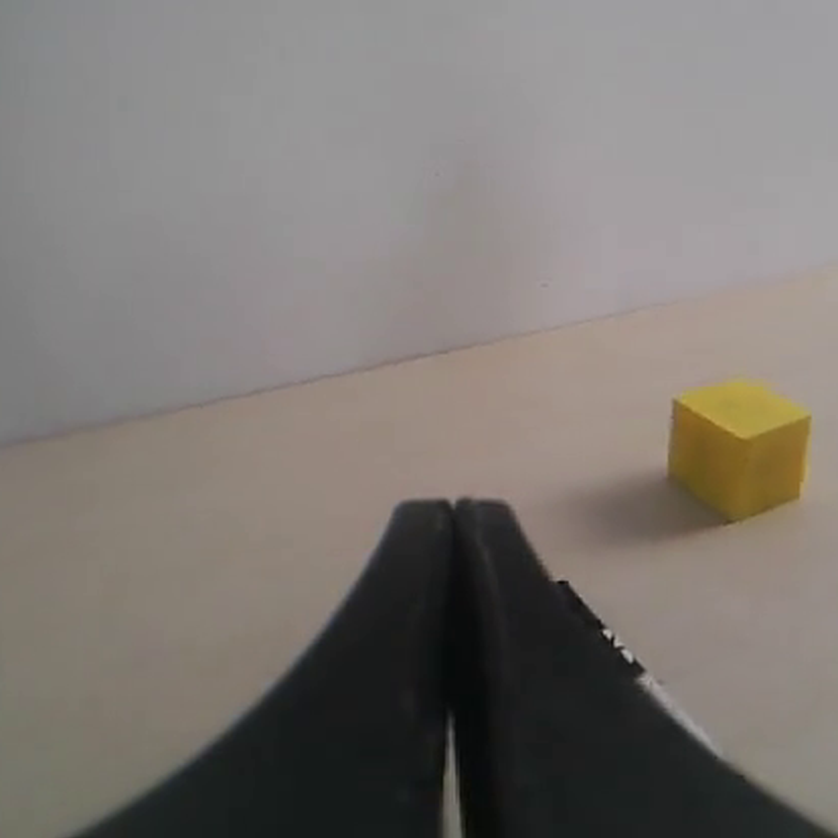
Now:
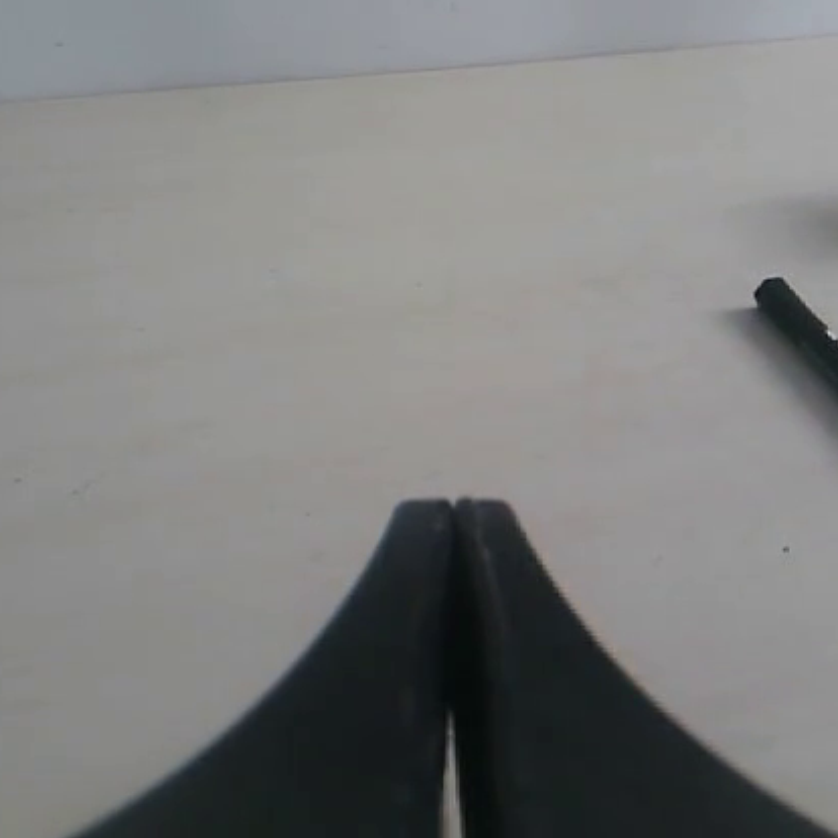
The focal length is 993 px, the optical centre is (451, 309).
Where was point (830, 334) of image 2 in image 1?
[606, 633]
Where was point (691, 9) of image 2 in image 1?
[480, 312]
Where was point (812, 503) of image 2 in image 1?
hidden
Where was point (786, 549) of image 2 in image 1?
out of view
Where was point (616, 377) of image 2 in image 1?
hidden
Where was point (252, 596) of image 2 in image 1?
out of view
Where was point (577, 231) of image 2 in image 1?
hidden
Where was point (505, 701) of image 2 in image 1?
on the gripper
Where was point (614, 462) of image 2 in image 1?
hidden
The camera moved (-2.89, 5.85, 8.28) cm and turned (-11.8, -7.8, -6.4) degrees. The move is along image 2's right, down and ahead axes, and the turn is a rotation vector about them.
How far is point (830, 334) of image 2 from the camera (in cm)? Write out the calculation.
Same point in image 1: (606, 633)
Lens distortion: small
With the camera's turn undone = (606, 633) rotated by (11.8, 7.8, 6.4) degrees = (712, 446)
Parallax in x = 712 - 830 = -118 px
Pixels from centre = 712 - 451 = 261 px
Depth = (focal length · move right - pixels from centre · move ahead) / parallax = (993 · (-2.89) - 261 · 8.28) / (-118) = (-2869.77 - 2161.08) / (-118) = -5030.85 / (-118) = 42.6 cm
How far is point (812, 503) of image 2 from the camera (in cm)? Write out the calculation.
Same point in image 1: hidden, so can't triangulate
Depth by eye ≈ 36.2 cm
